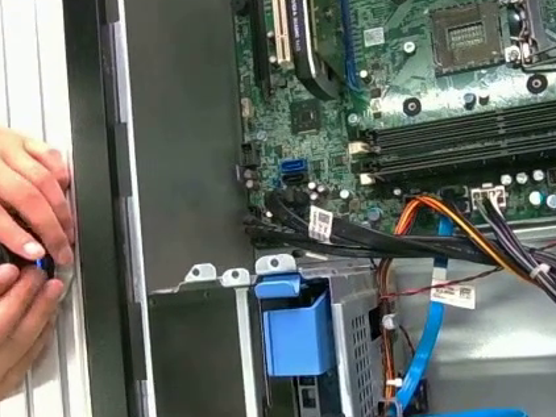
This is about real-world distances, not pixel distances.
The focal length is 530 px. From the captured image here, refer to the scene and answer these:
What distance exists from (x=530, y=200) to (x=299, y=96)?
0.166 meters

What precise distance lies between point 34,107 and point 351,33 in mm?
296

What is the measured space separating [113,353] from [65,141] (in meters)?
0.302

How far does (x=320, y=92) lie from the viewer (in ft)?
1.023

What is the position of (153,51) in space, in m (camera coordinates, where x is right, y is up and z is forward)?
(-0.059, 0.075, 0.262)

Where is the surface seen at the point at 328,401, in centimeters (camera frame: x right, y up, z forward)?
(2.0, -7.7, 20.4)

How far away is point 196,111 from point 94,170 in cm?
9.7

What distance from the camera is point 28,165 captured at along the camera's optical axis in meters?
0.424

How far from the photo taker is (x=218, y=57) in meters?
0.359

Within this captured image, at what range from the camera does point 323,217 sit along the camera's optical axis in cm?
27.3

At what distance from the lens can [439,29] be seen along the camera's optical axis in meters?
0.329

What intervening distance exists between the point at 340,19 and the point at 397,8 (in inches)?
1.56

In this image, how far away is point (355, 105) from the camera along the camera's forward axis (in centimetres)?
34.8

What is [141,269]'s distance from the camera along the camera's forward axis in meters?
0.222

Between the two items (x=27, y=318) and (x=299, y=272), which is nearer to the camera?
(x=299, y=272)

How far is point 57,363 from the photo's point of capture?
1.491 ft

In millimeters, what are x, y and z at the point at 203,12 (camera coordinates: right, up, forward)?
(-46, 123, 340)

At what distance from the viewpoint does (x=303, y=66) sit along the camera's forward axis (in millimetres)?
291

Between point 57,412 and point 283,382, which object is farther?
point 57,412

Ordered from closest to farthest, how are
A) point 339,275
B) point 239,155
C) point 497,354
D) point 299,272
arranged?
1. point 299,272
2. point 339,275
3. point 497,354
4. point 239,155

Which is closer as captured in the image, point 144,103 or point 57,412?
point 144,103

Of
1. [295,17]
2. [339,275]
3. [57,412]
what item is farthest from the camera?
[57,412]

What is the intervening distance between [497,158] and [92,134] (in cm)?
21.0
